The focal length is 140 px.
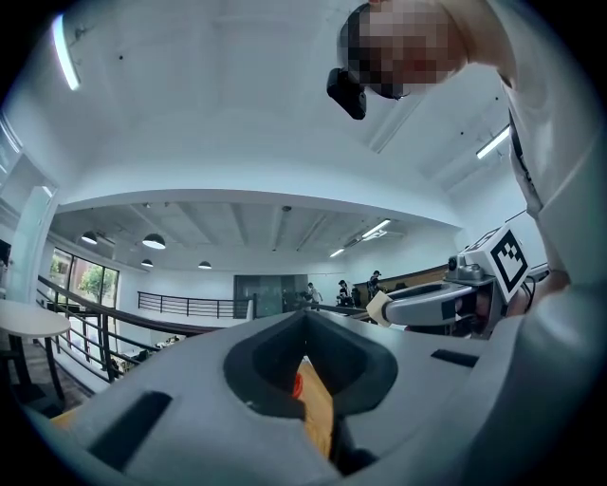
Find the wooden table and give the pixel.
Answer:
(318,414)

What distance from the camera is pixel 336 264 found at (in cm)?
709.6

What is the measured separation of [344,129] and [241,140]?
5.581 feet

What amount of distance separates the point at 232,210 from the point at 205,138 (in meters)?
2.85

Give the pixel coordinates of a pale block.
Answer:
(377, 307)

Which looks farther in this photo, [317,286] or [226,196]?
[317,286]

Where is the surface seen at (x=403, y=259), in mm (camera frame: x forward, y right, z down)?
(4677, 3782, 709)

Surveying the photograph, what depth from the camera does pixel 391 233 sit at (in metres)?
4.39

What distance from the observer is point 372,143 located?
6.804 feet

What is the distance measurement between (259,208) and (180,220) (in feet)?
9.41

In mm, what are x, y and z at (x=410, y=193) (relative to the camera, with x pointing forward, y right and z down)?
(2081, 1879, -830)

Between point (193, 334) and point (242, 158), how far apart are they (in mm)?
1746

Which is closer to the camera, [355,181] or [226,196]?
[226,196]

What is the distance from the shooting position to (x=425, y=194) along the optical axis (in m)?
2.28

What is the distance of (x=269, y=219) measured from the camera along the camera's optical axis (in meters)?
4.93

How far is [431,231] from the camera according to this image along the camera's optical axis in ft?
12.26

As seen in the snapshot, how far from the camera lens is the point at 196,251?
18.559ft

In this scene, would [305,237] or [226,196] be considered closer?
[226,196]

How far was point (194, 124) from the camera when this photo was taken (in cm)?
143.4

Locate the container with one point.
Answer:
(296, 385)
